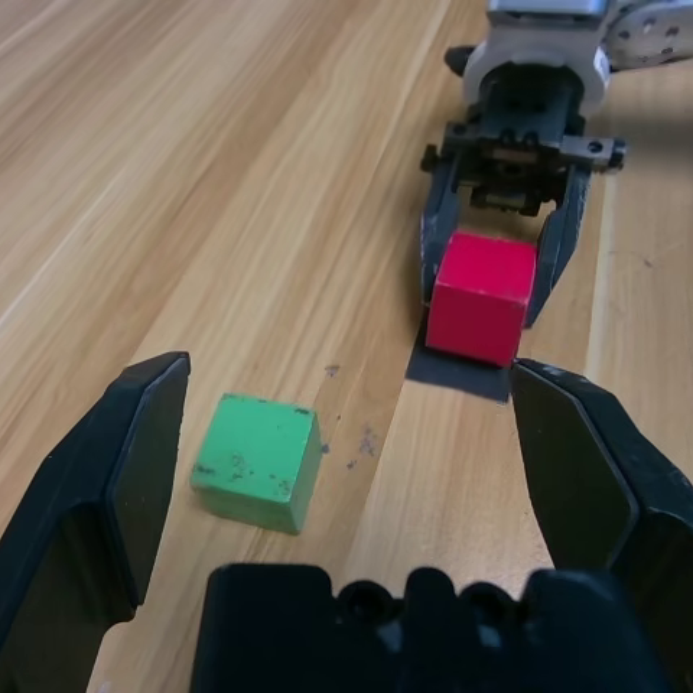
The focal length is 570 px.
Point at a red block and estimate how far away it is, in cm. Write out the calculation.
Pixel: (482, 288)
Edge pixels: (467, 356), (495, 239)
Size in pixels = sqrt((495 - 467)^2 + (356 - 239)^2) = 120 px
Real size ≈ 5.5 cm
Depth = focal length * real size / size in pixels = 570 * 5.5 / 120 = 26.1 cm
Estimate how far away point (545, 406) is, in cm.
10.5
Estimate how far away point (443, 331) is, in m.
0.264
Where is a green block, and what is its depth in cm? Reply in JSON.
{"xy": [256, 469], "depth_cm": 21.1}
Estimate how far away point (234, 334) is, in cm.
30.0
